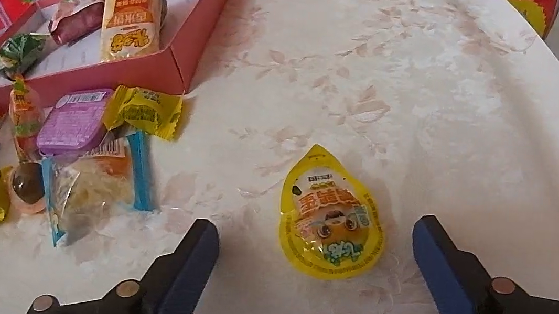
To focus on the yellow packet seen at (332, 234) instead of the orange rice cracker packet seen at (131, 25), should a photographer set the lens farther or nearer?
nearer
To close the gap between the purple packet seen at (73, 129) and the yellow packet seen at (332, 234) by moving only the purple packet seen at (73, 129), which way should the arm slide it in the image, left or right?
right
Suppose a calibration error shifted a marker from the orange rice cracker packet seen at (131, 25) to the yellow packet seen at (332, 234). In which direction is the shift, left or right?
right
Consider two claims. First: the orange rice cracker packet seen at (131, 25) is farther from the lens than the yellow packet seen at (332, 234). Second: the yellow packet seen at (332, 234) is farther from the lens than the orange rice cracker packet seen at (131, 25). Which one is wrong, the first claim or the second claim?
the second claim
Viewed upside down, would the yellow packet seen at (332, 234) look higher in the photo than the orange rice cracker packet seen at (131, 25)?
yes
Between the orange rice cracker packet seen at (131, 25) and the image centre, which has the larger pixel x-coordinate, the centre or the object?
the centre
